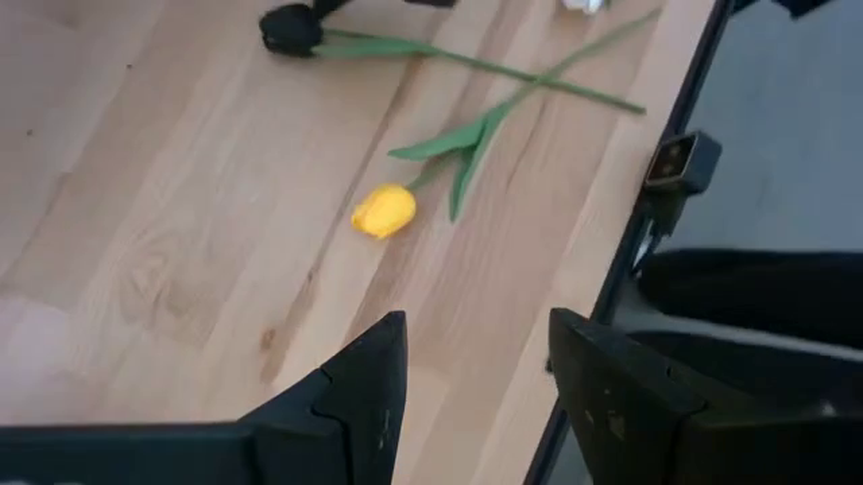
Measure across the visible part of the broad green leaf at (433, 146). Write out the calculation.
Actual size ≈ 7.3 cm
Endpoints: (402, 158), (482, 130)
Size in pixels = √((482 - 402)² + (158 - 130)²) = 85 px
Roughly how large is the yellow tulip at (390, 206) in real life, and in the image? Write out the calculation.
Actual size ≈ 4.4 cm
Endpoints: (365, 232), (407, 190)
Size in pixels = √((407 - 365)² + (232 - 190)²) = 59 px
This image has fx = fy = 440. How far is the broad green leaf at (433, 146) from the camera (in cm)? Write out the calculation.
Depth = focal length · actual size / size in pixels = 440 · 7.3 / 85 = 37.8 cm
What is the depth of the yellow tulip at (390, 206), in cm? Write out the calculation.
Depth = focal length · actual size / size in pixels = 440 · 4.4 / 59 = 32.8 cm
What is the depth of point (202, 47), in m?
0.338
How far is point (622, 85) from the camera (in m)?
0.399
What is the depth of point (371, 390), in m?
0.070
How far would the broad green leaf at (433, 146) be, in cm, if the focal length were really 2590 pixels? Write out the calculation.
Depth = focal length · actual size / size in pixels = 2590 · 7.3 / 85 = 222.4 cm
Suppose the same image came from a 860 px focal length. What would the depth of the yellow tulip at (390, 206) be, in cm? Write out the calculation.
Depth = focal length · actual size / size in pixels = 860 · 4.4 / 59 = 64.1 cm
